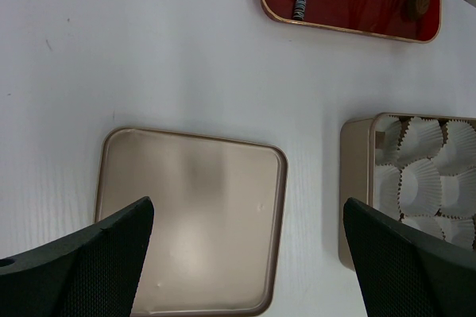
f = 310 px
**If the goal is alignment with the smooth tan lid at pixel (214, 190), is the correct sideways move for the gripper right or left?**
Left.

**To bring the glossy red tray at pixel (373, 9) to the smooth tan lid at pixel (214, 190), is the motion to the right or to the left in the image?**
Left.

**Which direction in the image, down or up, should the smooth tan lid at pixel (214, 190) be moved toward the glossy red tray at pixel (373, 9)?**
Up.

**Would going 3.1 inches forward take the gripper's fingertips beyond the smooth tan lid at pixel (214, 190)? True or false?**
False.

